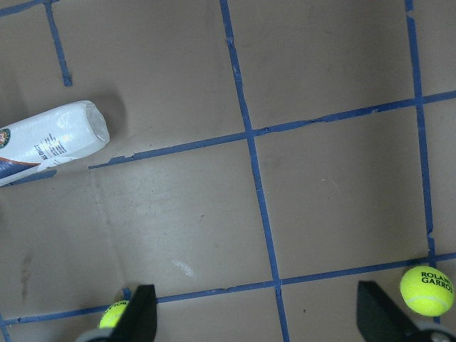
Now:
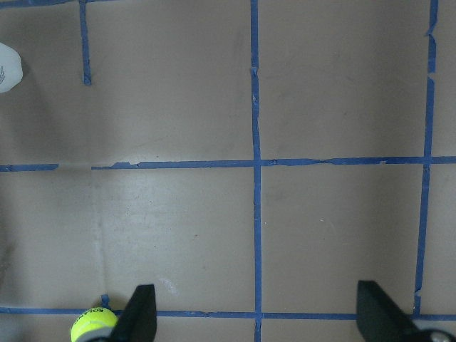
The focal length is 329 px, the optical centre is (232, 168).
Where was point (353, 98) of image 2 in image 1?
[334, 51]
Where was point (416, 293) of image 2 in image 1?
[429, 235]
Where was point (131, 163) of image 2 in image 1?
[126, 156]
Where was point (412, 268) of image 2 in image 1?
[421, 212]
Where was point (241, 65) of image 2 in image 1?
[216, 38]
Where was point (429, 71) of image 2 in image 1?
[407, 10]
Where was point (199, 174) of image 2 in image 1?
[195, 155]
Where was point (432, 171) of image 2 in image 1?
[426, 111]
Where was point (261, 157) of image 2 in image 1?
[253, 128]
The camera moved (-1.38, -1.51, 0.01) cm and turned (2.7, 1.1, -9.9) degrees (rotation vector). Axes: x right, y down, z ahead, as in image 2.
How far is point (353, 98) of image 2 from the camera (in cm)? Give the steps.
Match in image 1: (334, 51)
Lens distortion: small
Corrected for the turn = (334, 51) rotated by (-2.7, -1.1, 9.9) degrees = (343, 87)
Parallax in y = 87 - 98 = -11 px
Pixels from centre = 87 - 168 = -81 px
Depth = (focal length * move down - pixels from centre * move ahead) / parallax = (329 * (-1.51) - (-81) * 0.01) / (-11) = (-496.79 - (-0.81)) / (-11) = -495.98 / (-11) = 45.1 cm
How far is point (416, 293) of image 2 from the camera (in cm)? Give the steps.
Match in image 1: (429, 235)
Lens distortion: small
Corrected for the turn = (429, 235) rotated by (-2.7, -1.1, 9.9) degrees = (407, 283)
Parallax in y = 283 - 293 = -10 px
Pixels from centre = 283 - 168 = 115 px
Depth = (focal length * move down - pixels from centre * move ahead) / parallax = (329 * (-1.51) - 115 * 0.01) / (-10) = (-496.79 - 1.15) / (-10) = -497.94 / (-10) = 49.8 cm
